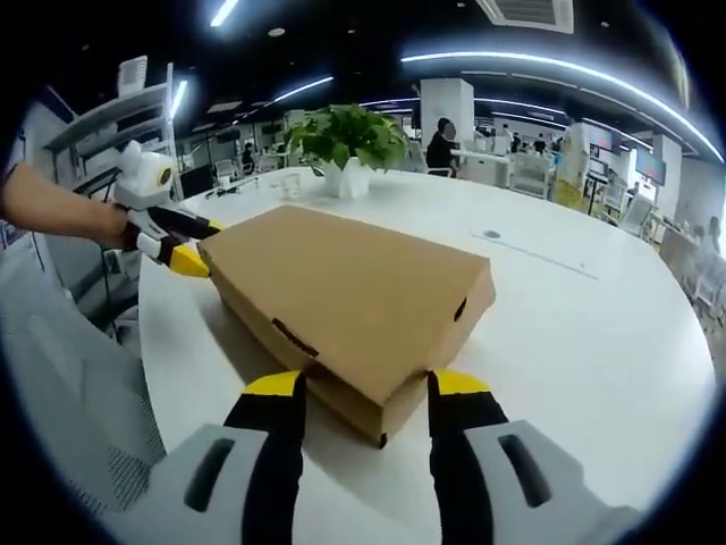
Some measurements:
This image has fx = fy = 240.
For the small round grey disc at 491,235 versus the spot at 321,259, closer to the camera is the spot at 321,259.
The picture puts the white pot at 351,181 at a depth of 27.3 inches.
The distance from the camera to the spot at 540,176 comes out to 84.1 inches.
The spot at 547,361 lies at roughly 7.1 inches from the camera.
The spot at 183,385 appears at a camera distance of 6.8 inches.
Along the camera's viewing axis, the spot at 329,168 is 26.8 inches out.
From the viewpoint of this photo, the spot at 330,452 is 5.4 inches away.
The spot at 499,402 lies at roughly 6.2 inches from the camera.
